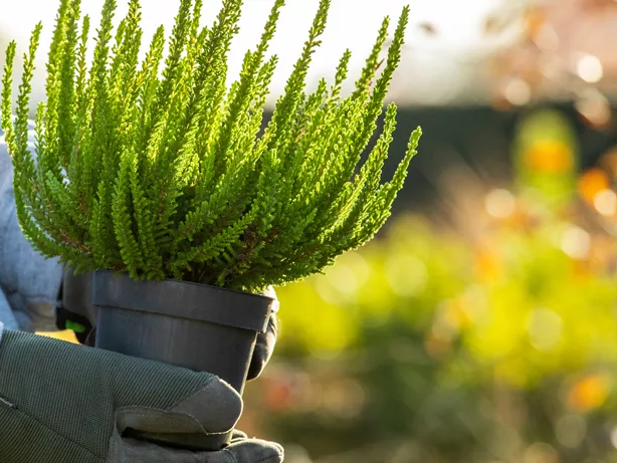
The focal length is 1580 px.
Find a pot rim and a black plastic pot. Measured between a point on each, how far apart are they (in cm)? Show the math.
Pot rim: at (181, 300), depth ≈ 105.7 cm
Black plastic pot: at (171, 326), depth ≈ 106.6 cm
Offset across the image ≈ 2.0 cm
Depth offset = 106.6 - 105.7 = 0.9 cm
Straight-line distance = √(offset across the image² + depth offset²) = √(2.0² + 0.9²) = 2.2 cm
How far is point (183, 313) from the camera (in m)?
1.058
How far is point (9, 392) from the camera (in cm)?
103.9
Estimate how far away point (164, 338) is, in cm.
106.9
